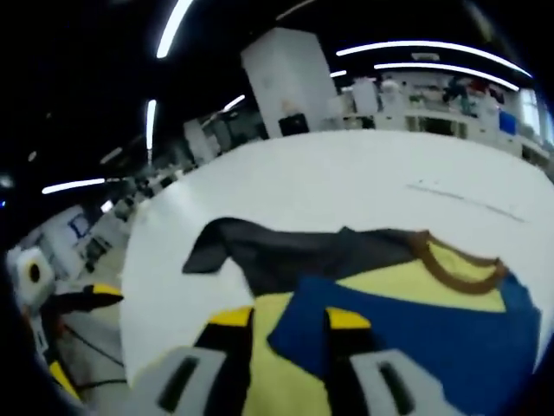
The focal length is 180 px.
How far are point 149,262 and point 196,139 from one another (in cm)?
446.4

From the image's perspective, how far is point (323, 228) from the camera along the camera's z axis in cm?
26.0

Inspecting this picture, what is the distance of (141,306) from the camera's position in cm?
24.0

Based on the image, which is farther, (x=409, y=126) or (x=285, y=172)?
(x=409, y=126)

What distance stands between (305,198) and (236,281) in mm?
201

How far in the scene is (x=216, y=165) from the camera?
105.3 centimetres

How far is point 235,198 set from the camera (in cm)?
47.3

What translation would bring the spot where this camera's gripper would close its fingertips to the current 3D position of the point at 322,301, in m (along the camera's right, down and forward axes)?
(0.026, 0.019, 0.036)

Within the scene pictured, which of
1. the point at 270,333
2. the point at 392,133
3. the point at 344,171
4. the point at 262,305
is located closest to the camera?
the point at 270,333

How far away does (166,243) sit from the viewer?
0.412 meters

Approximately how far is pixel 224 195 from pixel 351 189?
1.208ft

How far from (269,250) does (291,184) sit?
22.0 centimetres

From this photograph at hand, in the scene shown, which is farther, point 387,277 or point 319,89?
point 319,89

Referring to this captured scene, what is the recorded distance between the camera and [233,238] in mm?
285

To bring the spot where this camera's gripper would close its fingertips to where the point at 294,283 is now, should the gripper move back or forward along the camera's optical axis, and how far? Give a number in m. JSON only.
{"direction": "forward", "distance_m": 0.068}

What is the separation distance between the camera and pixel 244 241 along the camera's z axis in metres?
0.271

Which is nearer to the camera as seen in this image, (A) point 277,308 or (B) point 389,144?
(A) point 277,308

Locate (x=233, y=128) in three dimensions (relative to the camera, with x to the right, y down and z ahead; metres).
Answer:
(-1.294, -2.430, 4.089)

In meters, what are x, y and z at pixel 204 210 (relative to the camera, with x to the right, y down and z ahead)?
(-0.227, -0.039, 0.488)

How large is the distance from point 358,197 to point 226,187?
17.30 inches

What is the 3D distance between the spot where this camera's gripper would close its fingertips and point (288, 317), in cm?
4.8

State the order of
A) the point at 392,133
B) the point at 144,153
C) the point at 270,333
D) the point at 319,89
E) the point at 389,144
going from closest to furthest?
the point at 270,333 → the point at 389,144 → the point at 392,133 → the point at 319,89 → the point at 144,153

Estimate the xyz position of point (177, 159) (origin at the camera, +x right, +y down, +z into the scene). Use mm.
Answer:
(-2552, -1562, 3667)

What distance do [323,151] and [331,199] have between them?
1.064 ft

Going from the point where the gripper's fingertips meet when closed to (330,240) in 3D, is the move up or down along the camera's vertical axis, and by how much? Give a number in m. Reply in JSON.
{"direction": "up", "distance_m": 0.034}

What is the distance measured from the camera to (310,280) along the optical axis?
0.187 metres

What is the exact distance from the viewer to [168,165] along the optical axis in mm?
3561
